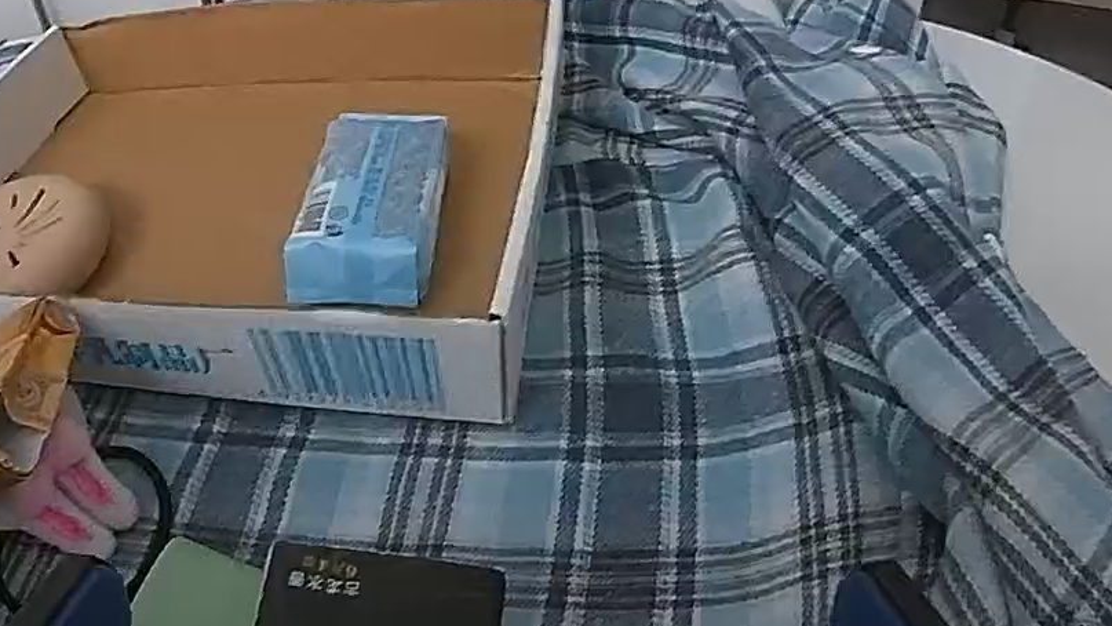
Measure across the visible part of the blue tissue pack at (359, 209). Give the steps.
Real size: about 4.3 cm
Edges: (301, 207), (438, 213)
Apparent size = sqrt((438 - 301)^2 + (213 - 207)^2) = 137 px
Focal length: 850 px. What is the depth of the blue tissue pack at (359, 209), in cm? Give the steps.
Distance from the camera = focal length * real size / apparent size = 850 * 4.3 / 137 = 26.7 cm
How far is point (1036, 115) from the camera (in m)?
0.32
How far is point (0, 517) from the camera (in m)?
0.19
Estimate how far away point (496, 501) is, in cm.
20.9
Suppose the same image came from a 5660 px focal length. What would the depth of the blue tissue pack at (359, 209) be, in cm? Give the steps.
Distance from the camera = focal length * real size / apparent size = 5660 * 4.3 / 137 = 177.6 cm
